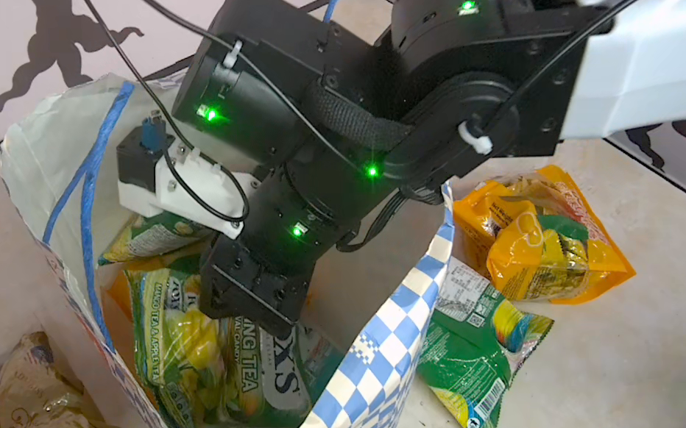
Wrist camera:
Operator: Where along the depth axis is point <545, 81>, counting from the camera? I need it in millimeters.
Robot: 211 mm
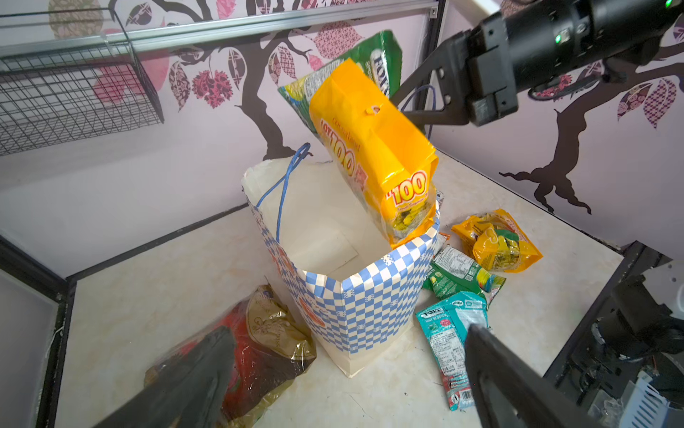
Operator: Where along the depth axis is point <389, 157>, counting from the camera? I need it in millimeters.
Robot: 184 mm
